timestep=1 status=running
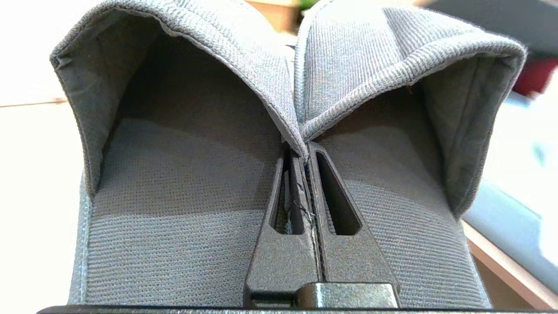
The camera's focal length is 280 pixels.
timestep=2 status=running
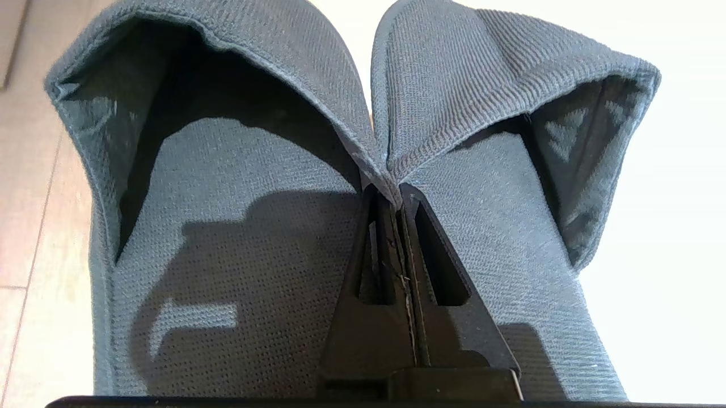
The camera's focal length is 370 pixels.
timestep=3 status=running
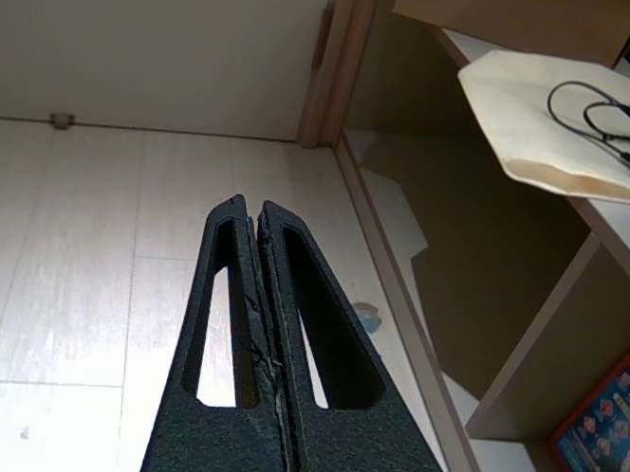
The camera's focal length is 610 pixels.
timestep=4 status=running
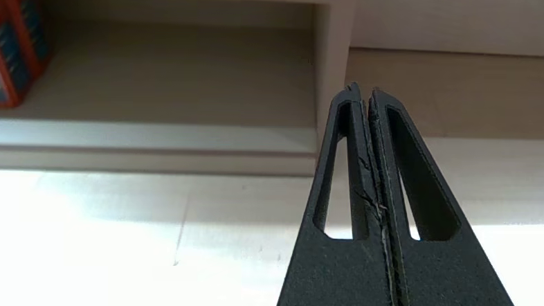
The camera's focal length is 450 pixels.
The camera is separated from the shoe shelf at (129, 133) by 38 in.
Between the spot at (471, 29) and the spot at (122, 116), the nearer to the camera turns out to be the spot at (122, 116).
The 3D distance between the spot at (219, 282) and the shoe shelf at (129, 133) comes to 14 in.
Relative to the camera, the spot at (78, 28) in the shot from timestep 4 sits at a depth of 48 in.
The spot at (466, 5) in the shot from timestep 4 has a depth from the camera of 47 in.
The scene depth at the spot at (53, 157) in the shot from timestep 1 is 39 in.
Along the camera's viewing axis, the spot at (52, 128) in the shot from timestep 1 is 44 in out.
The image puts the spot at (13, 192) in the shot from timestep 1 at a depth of 33 in.
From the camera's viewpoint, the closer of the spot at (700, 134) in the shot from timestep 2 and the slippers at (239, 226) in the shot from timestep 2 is the slippers at (239, 226) in the shot from timestep 2.
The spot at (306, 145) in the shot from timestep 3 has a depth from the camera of 58 in.
